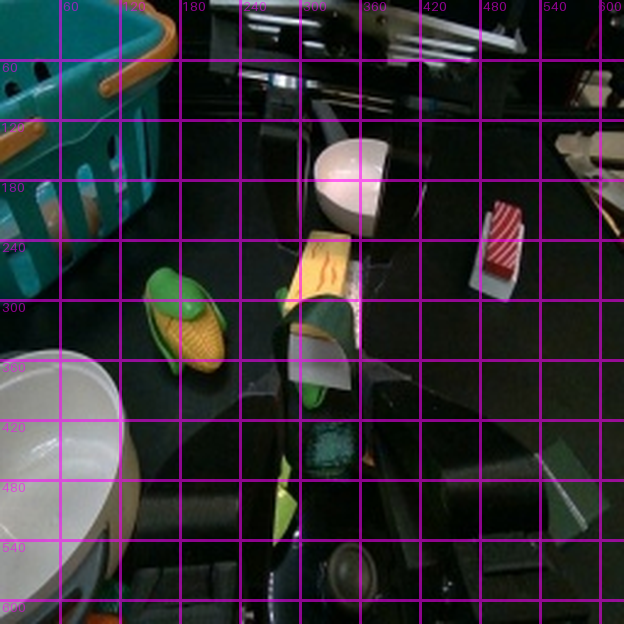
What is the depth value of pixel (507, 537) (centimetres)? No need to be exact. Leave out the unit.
7
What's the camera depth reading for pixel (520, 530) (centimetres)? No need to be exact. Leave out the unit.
7
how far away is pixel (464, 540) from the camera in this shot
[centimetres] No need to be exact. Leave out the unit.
7
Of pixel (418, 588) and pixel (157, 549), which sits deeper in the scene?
pixel (418, 588)
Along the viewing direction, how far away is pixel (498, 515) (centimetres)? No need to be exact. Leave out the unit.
7
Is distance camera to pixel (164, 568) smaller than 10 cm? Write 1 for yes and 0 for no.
1
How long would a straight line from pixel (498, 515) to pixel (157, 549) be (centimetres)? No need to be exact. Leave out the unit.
6
